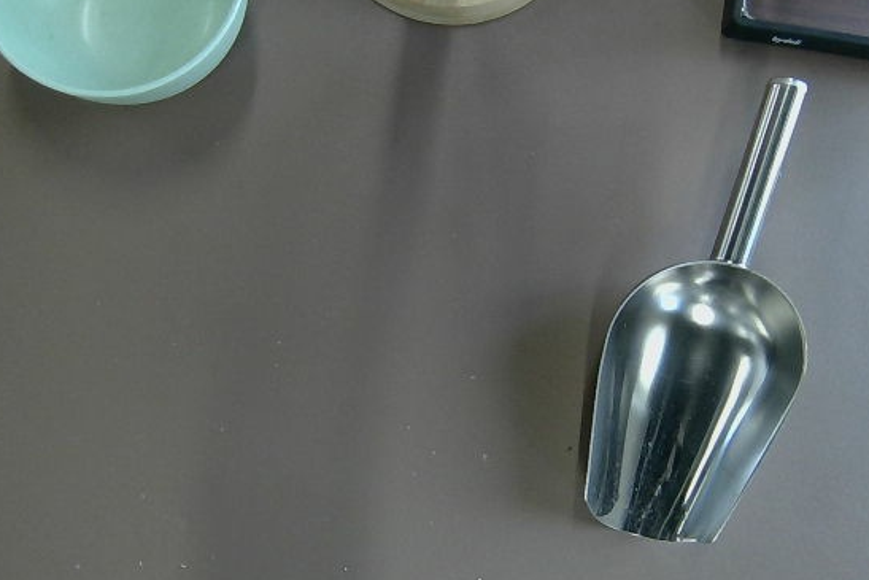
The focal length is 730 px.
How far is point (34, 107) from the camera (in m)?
0.405
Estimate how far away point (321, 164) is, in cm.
40.4
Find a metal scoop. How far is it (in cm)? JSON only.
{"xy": [701, 369], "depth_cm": 37.4}
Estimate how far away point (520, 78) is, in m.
0.410
